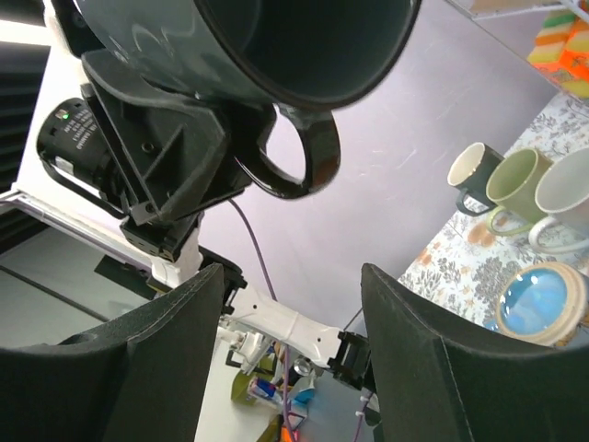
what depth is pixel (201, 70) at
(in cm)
10.8

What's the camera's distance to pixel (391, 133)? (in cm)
77.2

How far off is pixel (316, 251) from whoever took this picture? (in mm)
908

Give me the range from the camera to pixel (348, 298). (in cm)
95.2

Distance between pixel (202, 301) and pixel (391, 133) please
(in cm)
73.2

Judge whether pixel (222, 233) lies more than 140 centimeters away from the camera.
no

